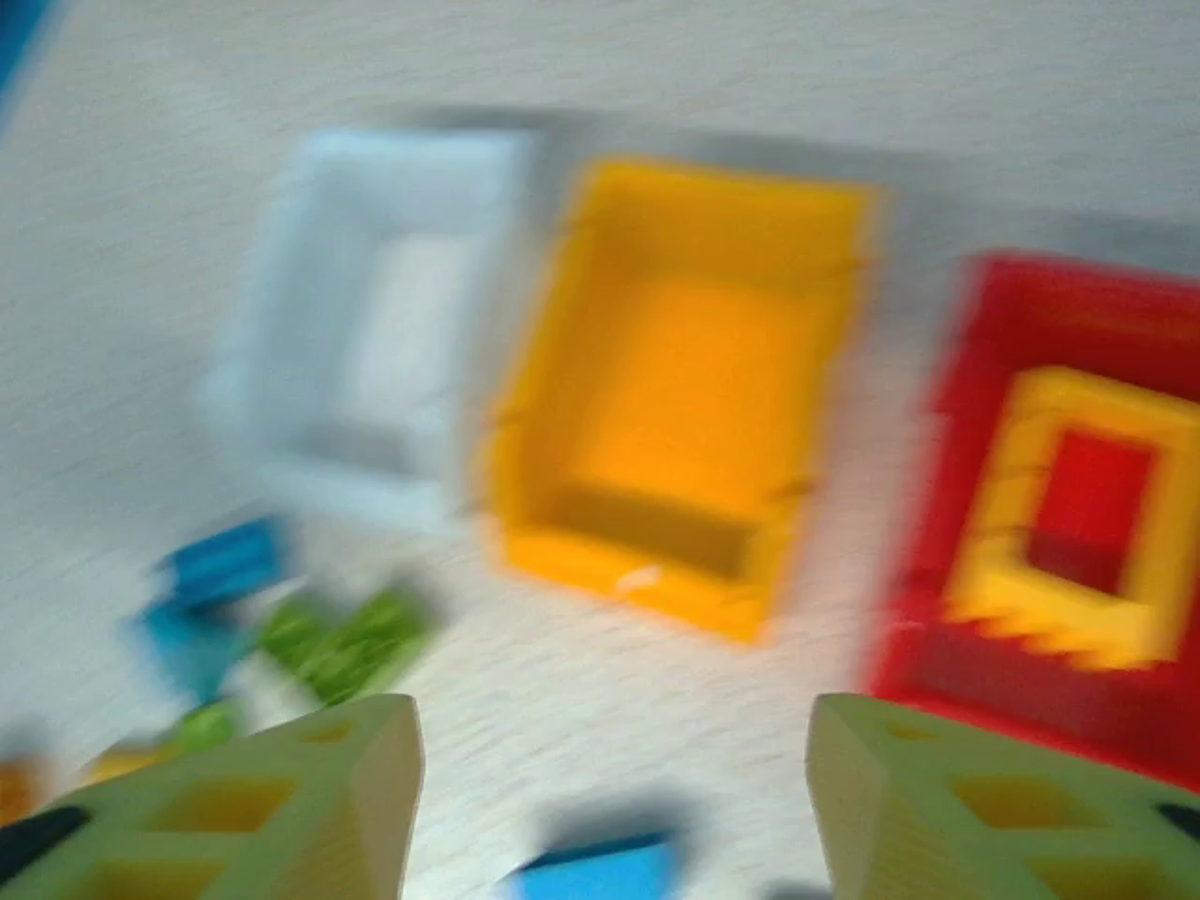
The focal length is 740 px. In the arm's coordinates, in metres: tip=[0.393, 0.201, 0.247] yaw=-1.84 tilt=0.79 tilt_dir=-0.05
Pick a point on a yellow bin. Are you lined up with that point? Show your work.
Yellow bin: pixel (685, 375)
Going straight down, the gripper lands at: (732, 703)
Gap right in the picture ≈ -0.013 m
Gap up in the picture ≈ 0.151 m
Picture right, in the arm's axes = (cos(yaw), sin(yaw)) = (cos(-1.84), sin(-1.84)) = (-0.266, -0.964)
Picture up, in the arm's axes = (-sin(yaw), cos(yaw)) = (0.964, -0.266)
Move = gap right · picture right + gap up · picture up = -0.013 · (-0.266, -0.964) + 0.151 · (0.964, -0.266) = (0.149, -0.028) m
Goal = tip + move = (0.393, 0.201) + (0.149, -0.028) = (0.542, 0.173) m
Distance to move = √(0.149² + (-0.028)²) = 0.152 m
Lined up (within 0.02 m)? 0.152 ≥ 0.02, so no
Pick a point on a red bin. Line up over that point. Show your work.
Red bin: pixel (942, 625)
Going straight down, the gripper lands at: (732, 703)
Gap right in the picture ≈ 0.088 m
Gap up in the picture ≈ 0.030 m
Picture right, in the arm's axes = (cos(yaw), sin(yaw)) = (cos(-1.84), sin(-1.84)) = (-0.266, -0.964)
Picture up, in the arm's axes = (-sin(yaw), cos(yaw)) = (0.964, -0.266)
Move = gap right · picture right + gap up · picture up = 0.088 · (-0.266, -0.964) + 0.030 · (0.964, -0.266) = (0.006, -0.093) m
Goal = tip + move = (0.393, 0.201) + (0.006, -0.093) = (0.399, 0.108) m
Distance to move = √(0.006² + (-0.093)²) = 0.093 m
Already lined up (within 0.02 m)? 0.093 ≥ 0.02, so no
